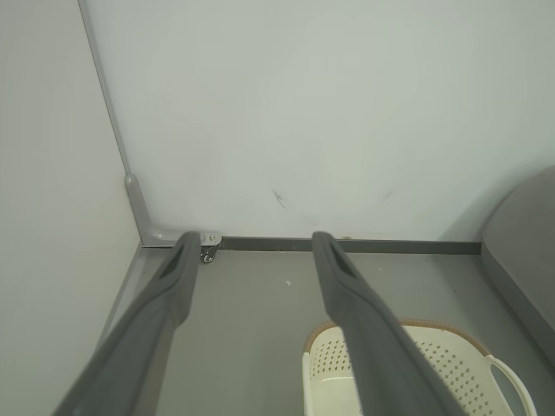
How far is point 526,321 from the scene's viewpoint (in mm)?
600

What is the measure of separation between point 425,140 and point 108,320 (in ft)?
2.403

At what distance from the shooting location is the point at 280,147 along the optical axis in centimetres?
60.7

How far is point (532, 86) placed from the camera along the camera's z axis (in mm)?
532

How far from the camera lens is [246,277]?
714mm

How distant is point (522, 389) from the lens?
1.241ft

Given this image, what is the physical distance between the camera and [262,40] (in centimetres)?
47.9

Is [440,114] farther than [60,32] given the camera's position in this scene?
Yes

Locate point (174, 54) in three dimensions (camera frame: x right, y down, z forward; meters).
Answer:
(-0.184, -0.275, 0.488)

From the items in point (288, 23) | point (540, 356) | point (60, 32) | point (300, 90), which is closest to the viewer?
point (60, 32)

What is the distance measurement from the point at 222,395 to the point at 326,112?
1.848 feet

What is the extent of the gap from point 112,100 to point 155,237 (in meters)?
0.323

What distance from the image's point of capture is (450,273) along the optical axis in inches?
30.21

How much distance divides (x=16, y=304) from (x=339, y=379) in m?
0.514

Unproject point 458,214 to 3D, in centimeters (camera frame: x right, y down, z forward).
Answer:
(45.5, 1.5, 72.9)

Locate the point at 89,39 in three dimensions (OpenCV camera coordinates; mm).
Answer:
(-316, -286, 443)

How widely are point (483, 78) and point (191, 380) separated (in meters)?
0.778

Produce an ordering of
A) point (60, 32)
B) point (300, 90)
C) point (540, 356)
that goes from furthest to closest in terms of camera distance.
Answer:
point (540, 356) → point (300, 90) → point (60, 32)

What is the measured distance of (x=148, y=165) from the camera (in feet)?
2.051

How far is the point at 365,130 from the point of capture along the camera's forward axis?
58.7 centimetres

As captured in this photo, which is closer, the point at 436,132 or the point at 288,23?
the point at 288,23

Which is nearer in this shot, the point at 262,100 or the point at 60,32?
the point at 60,32

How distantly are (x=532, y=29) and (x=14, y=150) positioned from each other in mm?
802
